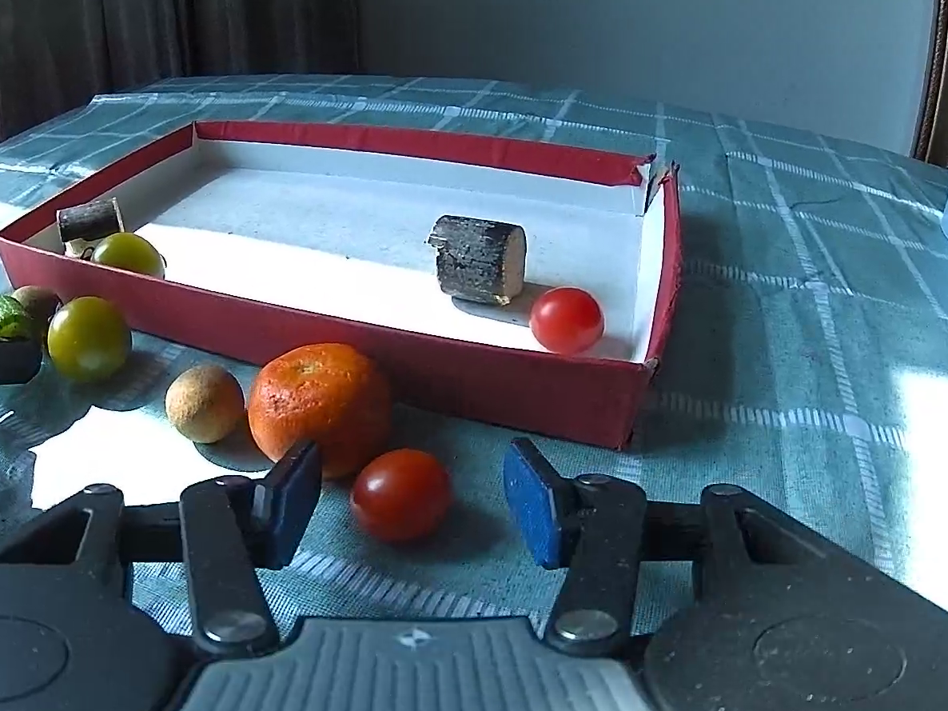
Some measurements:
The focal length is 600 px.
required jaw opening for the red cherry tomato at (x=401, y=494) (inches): 1.0
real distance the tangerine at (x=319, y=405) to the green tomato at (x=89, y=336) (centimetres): 10.9
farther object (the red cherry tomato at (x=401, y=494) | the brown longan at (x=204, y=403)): brown longan
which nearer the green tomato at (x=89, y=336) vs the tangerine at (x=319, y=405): tangerine
